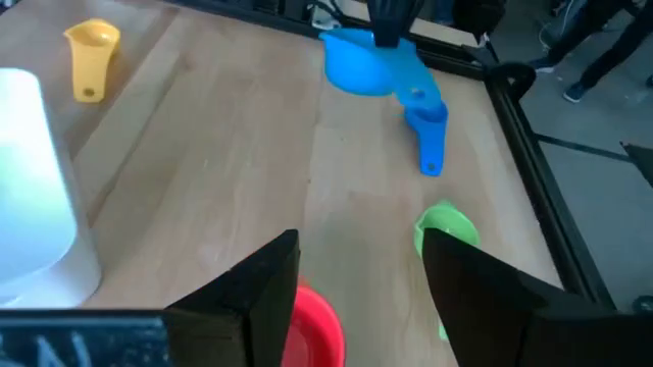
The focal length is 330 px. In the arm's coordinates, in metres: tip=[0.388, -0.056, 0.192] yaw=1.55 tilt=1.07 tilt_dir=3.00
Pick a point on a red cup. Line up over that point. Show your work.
Red cup: at (318, 326)
Going straight down, the gripper lands at: (286, 366)
Error right in the picture ≈ 0.017 m
Error up in the picture ≈ 0.017 m
Picture right, in the arm's axes = (cos(yaw), sin(yaw)) = (cos(1.55), sin(1.55)) = (0.021, 1.000)
Picture up, in the arm's axes = (-sin(yaw), cos(yaw)) = (-1.000, 0.021)
Move = error right × picture right + error up × picture up = 0.017 × (0.021, 1.000) + 0.017 × (-1.000, 0.021) = (-0.017, 0.017) m
Target = tip + move = (0.388, -0.056) + (-0.017, 0.017) = (0.371, -0.039) m
Distance to move = √((-0.017)² + 0.017²) = 0.024 m
Lined up already (within 0.02 m)? 0.024 ≥ 0.02, so no
